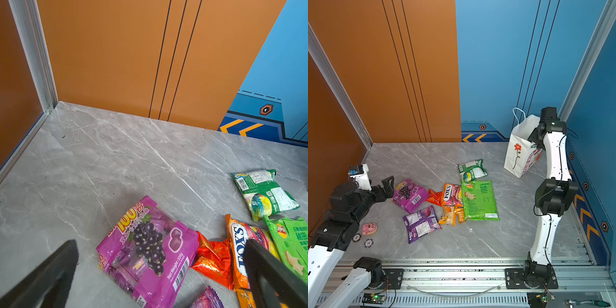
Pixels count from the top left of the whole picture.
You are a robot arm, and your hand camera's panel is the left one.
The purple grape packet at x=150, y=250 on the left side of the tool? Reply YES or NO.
YES.
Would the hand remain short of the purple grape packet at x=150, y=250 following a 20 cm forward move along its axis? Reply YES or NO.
NO.
